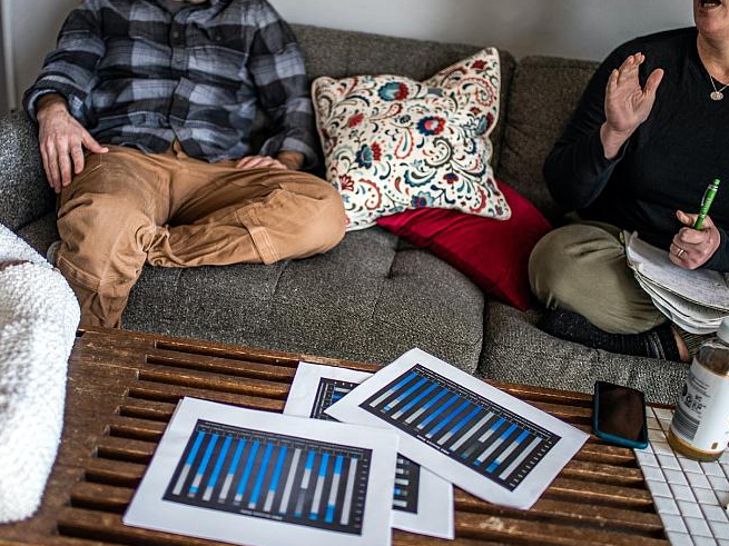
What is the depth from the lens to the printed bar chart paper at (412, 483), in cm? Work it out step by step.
Opposite edges: (297, 367), (454, 536)
Physical size parallel to the image plane ~ 29.2 cm
Apparent size = sqrt((454 - 297)**2 + (536 - 367)**2) = 231 px
Focal length ~ 770 px
Depth = focal length * physical size / apparent size = 770 * 29.2 / 231 = 97.3 cm
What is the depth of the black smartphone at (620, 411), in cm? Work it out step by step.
Opposite edges: (619, 385), (619, 446)
Physical size parallel to the image plane ~ 9.1 cm
Apparent size = 446 - 385 = 61 px
Depth = focal length * physical size / apparent size = 770 * 9.1 / 61 = 114.9 cm
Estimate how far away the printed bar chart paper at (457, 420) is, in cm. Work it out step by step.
Opposite edges: (361, 382), (555, 478)
Physical size parallel to the image plane ~ 30.4 cm
Apparent size = sqrt((555 - 361)**2 + (478 - 382)**2) = 216 px
Depth = focal length * physical size / apparent size = 770 * 30.4 / 216 = 108.4 cm
